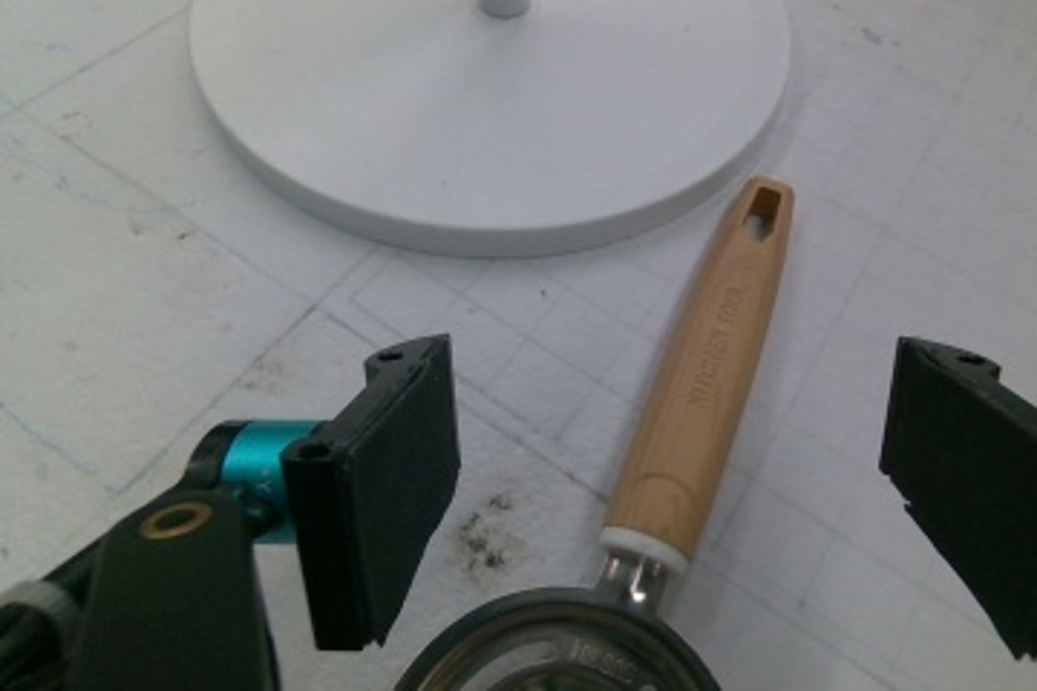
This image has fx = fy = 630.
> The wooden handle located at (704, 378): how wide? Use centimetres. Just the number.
2.2
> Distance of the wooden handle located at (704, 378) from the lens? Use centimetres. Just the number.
14.9
